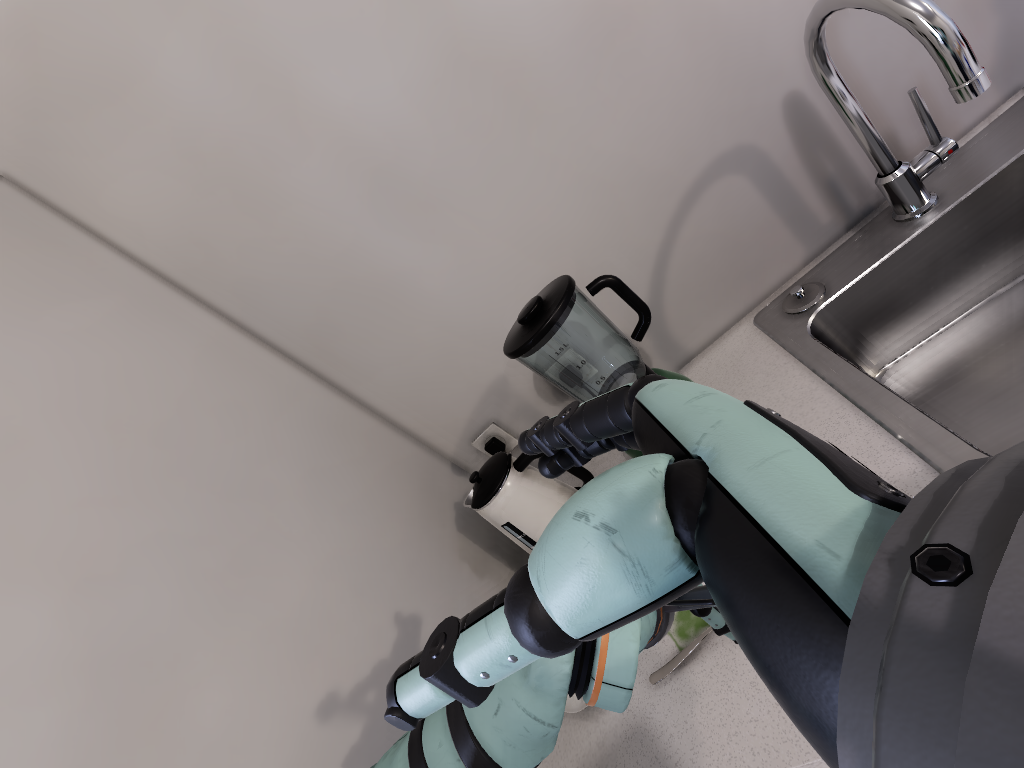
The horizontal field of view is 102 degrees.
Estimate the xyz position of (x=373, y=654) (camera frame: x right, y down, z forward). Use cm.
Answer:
(-20.1, 39.2, 60.6)

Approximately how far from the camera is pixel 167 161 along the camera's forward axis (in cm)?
70.7

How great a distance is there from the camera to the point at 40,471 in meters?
0.495

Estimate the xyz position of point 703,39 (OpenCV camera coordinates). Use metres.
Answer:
(0.279, -0.502, 0.609)

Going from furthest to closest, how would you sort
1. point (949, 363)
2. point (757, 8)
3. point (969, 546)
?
point (949, 363), point (757, 8), point (969, 546)

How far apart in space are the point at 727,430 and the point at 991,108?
99.4 cm

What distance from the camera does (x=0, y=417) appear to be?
0.504 meters

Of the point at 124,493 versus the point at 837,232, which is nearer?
the point at 124,493

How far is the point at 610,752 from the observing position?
52.7 cm

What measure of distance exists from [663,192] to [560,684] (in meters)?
0.726

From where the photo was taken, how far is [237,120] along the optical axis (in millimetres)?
675

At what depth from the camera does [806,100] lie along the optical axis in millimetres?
642

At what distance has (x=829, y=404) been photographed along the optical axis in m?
0.571

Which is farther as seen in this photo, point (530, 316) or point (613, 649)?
point (530, 316)

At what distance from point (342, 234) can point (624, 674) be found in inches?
30.67

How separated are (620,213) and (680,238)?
0.120 m

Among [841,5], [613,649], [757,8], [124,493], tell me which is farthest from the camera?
[757,8]

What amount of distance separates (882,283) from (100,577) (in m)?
1.123

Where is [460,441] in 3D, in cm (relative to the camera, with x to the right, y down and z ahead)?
(-12.2, 13.6, 99.1)

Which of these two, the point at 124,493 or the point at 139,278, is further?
the point at 139,278

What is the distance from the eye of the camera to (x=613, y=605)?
0.075 meters

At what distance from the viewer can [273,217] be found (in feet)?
2.455

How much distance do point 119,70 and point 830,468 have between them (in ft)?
3.304
